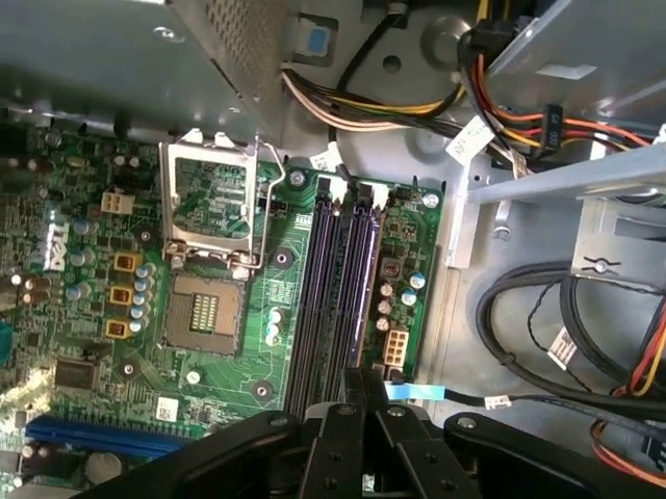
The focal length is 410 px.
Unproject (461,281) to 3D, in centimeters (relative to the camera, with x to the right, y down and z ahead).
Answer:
(7.4, 1.6, 23.9)

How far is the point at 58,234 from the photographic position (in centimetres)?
22.2

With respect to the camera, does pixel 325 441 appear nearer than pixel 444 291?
Yes

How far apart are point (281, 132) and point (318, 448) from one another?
6.84 inches

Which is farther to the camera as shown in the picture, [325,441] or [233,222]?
[233,222]

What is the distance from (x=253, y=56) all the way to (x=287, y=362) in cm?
15.4

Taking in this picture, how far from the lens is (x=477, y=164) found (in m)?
0.22

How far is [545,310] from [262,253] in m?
0.17

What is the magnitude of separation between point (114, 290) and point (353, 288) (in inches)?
5.01

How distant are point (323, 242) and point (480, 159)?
0.317 ft

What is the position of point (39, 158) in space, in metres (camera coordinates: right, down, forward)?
(-0.157, -0.051, 0.217)

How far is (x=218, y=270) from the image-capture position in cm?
22.2

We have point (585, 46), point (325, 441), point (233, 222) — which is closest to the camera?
point (325, 441)

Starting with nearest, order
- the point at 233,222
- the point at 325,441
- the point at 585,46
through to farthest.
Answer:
the point at 325,441 < the point at 585,46 < the point at 233,222

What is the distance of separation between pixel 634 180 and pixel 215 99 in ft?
0.42

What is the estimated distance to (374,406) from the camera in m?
0.12

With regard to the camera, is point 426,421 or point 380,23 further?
point 380,23

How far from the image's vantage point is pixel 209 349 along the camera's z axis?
225 mm

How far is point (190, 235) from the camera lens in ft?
0.70

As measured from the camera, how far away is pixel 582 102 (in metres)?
0.19

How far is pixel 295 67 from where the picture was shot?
0.23 m

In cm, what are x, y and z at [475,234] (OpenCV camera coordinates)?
(8.1, -1.2, 23.6)

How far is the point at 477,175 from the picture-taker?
0.22 m
